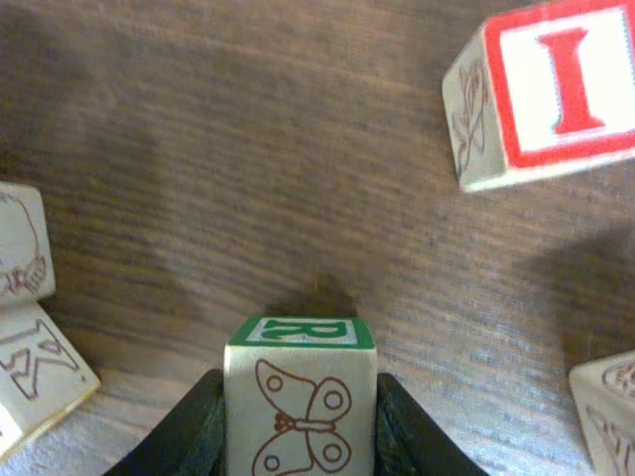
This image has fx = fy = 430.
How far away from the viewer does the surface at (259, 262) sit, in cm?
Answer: 11.7 cm.
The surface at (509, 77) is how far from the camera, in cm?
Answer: 8.4 cm.
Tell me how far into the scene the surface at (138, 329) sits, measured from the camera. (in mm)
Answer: 118 mm.
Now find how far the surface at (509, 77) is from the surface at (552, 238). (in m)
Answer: 0.050 m.
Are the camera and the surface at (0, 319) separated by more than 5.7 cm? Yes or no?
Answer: Yes.
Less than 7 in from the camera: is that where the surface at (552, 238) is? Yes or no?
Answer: Yes.
